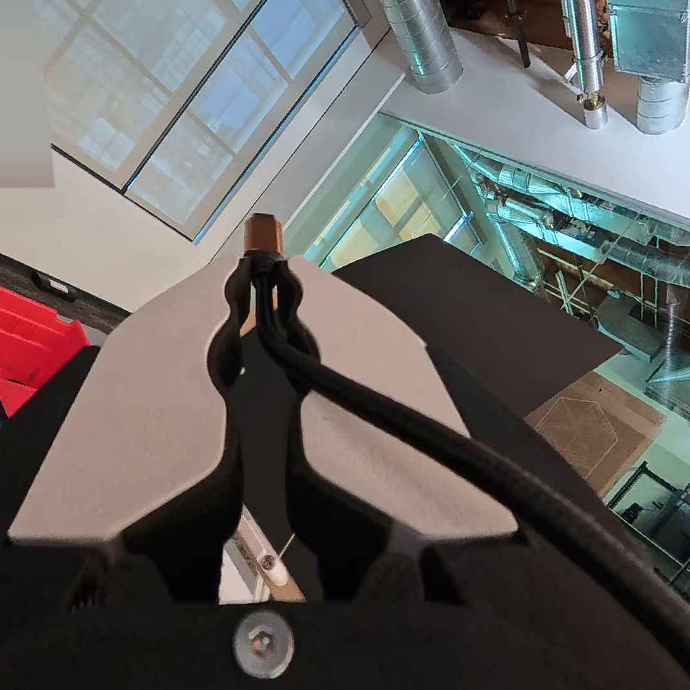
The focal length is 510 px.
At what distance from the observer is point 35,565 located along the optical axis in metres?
0.06

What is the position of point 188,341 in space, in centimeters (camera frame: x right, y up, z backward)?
(-3.0, 0.1, -9.4)

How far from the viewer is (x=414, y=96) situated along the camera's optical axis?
3.60m

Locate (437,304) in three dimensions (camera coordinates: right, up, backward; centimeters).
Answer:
(10.6, 5.3, -64.1)

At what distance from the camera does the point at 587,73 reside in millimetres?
2597

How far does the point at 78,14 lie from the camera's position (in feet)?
7.81

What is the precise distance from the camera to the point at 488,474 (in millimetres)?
76

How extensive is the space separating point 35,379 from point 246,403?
32.4 centimetres

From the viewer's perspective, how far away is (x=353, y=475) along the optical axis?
75 millimetres

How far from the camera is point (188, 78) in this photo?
299.1cm

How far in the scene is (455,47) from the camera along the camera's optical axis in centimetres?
355.7

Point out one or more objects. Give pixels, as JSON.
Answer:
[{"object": "black braided cable", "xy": [381, 407]}]
